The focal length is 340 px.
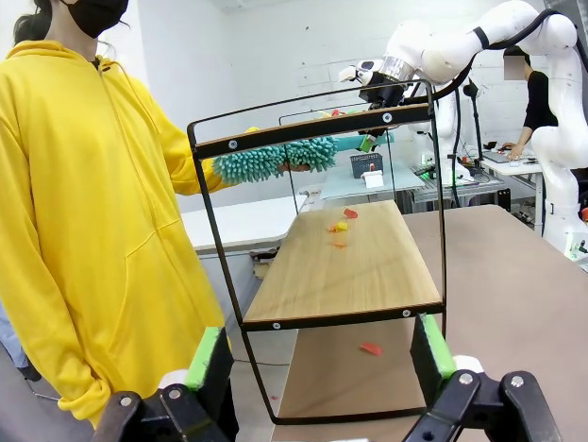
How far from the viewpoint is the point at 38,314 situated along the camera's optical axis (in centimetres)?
35.8

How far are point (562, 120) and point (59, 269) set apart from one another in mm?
1150

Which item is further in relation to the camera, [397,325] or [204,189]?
[397,325]

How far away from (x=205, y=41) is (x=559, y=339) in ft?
9.90

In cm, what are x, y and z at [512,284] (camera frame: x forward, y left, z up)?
(55.0, -41.8, -11.7)

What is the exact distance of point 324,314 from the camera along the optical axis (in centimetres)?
31.9

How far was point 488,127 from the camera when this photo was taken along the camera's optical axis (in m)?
3.12

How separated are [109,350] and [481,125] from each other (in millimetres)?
3711

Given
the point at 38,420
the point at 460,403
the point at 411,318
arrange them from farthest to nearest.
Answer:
the point at 38,420
the point at 411,318
the point at 460,403

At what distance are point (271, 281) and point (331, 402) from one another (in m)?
0.18

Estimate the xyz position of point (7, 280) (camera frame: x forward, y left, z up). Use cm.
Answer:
(32.8, 37.5, -7.1)

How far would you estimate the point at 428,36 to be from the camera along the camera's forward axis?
649 mm

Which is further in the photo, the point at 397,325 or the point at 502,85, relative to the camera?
the point at 502,85

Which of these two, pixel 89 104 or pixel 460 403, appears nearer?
pixel 460 403

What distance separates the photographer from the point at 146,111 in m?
0.61

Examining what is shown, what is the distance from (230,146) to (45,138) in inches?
12.13

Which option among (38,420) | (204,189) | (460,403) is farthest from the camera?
(38,420)

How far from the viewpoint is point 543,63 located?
107.46 inches

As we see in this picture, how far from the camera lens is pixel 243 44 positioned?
3176 mm

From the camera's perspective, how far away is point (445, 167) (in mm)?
1886

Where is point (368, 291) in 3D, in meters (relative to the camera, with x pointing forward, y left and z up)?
(0.340, -0.077, -0.072)

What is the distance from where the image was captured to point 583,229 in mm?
760

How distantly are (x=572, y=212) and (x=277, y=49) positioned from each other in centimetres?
310.3
